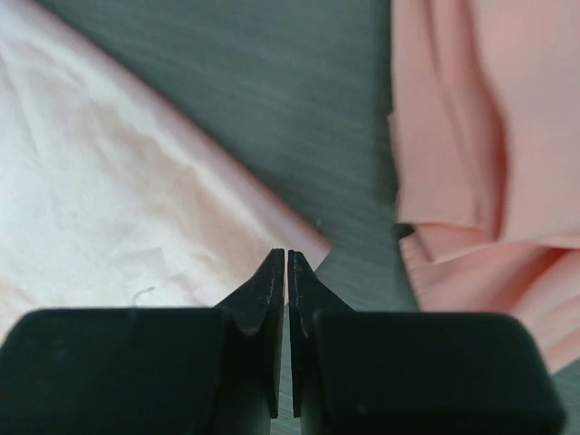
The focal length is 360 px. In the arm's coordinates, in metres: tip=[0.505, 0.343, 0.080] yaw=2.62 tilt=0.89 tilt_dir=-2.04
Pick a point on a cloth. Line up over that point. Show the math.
Cloth: pixel (486, 126)
Going straight down, the gripper lands at: (292, 250)
Error right in the picture ≈ 0.091 m
Error up in the picture ≈ 0.060 m
Picture right, in the arm's axes = (cos(yaw), sin(yaw)) = (cos(2.62), sin(2.62)) = (-0.867, 0.498)
Picture up, in the arm's axes = (-sin(yaw), cos(yaw)) = (-0.498, -0.867)
Move = error right * picture right + error up * picture up = 0.091 * (-0.867, 0.498) + 0.060 * (-0.498, -0.867) = (-0.109, -0.007) m
New position = tip + move = (0.505, 0.343) + (-0.109, -0.007) = (0.396, 0.336) m
Length of the move = sqrt((-0.109)^2 + (-0.007)^2) = 0.109 m
Lined up to begin with (within 0.02 m)? 0.109 >= 0.02, so no
